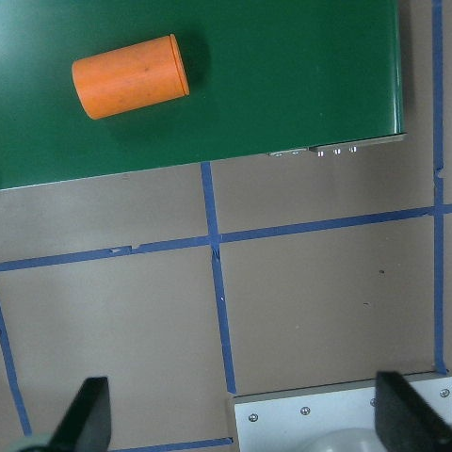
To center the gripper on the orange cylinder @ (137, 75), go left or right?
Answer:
left
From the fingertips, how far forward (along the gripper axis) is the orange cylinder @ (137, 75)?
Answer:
0.189 m
